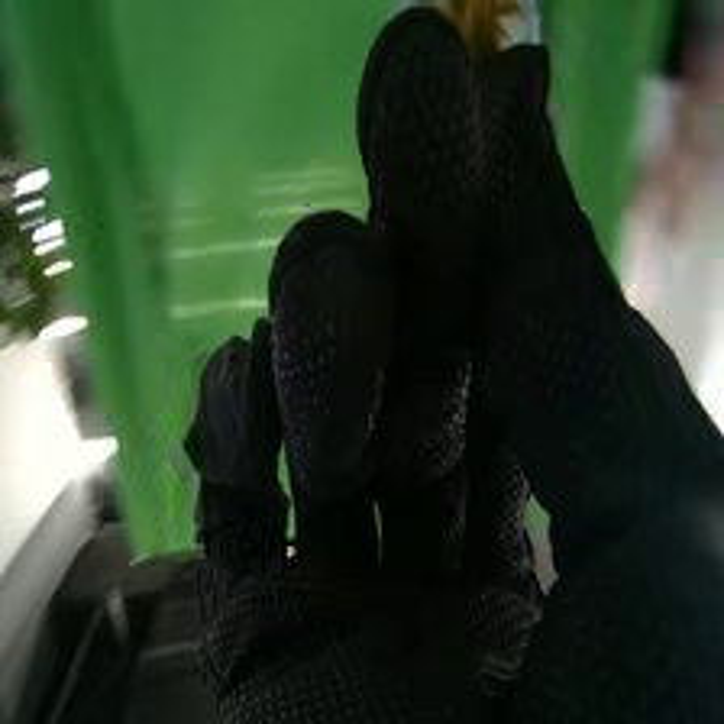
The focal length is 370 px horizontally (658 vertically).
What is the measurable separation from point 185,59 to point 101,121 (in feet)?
0.902

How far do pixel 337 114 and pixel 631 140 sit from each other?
0.932 meters

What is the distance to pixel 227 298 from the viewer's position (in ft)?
4.011

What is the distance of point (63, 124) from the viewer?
3.448 ft

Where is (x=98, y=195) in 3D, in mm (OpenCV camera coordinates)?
(-816, -282, 1107)

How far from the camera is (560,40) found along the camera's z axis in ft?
3.699

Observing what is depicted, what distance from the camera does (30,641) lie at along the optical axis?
8.766ft

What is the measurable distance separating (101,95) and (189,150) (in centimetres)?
25.2

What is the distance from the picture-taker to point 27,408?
2.779m

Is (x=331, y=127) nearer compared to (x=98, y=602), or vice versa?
(x=331, y=127)

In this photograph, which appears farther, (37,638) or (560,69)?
(37,638)

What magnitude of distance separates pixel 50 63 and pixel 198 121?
39.5 centimetres

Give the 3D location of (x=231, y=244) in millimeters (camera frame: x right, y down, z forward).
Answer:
(-438, -212, 1187)

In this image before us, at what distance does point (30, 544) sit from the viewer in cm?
277.3

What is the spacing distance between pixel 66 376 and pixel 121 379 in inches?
89.96

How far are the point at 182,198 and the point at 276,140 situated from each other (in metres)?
0.313

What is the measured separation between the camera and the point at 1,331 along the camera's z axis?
2.486 meters

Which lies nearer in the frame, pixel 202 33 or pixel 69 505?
pixel 202 33

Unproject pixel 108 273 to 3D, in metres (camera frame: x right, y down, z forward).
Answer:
(-0.818, -0.154, 1.151)

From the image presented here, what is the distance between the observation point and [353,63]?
1.097m

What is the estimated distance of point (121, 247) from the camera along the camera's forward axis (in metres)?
1.147
